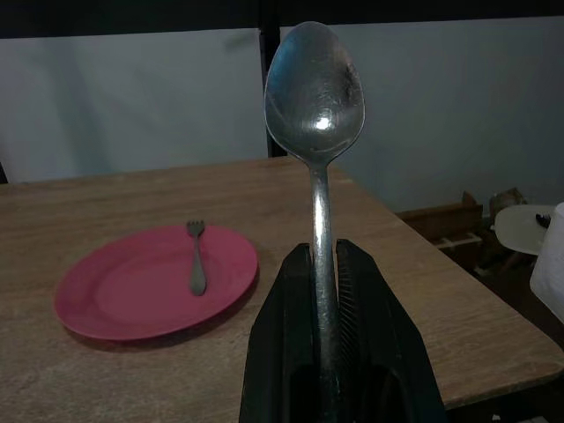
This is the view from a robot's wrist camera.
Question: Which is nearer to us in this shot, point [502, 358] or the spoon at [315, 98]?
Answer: The spoon at [315, 98]

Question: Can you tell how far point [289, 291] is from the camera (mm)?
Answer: 79 mm

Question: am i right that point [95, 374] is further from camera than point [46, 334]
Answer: Nope

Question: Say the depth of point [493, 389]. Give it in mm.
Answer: 231 mm

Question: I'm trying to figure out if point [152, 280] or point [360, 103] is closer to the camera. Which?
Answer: Point [360, 103]

